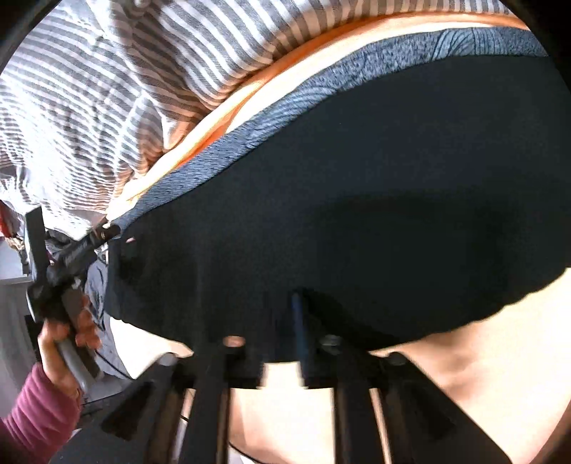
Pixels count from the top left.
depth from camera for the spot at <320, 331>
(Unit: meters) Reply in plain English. From the viewpoint of this photo, the spot at <320, 331> is 0.093 m away.
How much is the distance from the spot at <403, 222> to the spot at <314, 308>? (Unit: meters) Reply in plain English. The spot at <403, 222> and the spot at <314, 308> are 0.068 m apart.
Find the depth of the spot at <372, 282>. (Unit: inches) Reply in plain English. The spot at <372, 282> is at a depth of 4.2 in.
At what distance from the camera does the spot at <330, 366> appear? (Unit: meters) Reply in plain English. Seen from the camera, the spot at <330, 366> lies at a depth of 0.073 m.
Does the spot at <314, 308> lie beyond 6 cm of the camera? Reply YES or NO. YES
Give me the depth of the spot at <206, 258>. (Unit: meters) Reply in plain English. Seen from the camera, the spot at <206, 258> lies at a depth of 0.183 m.
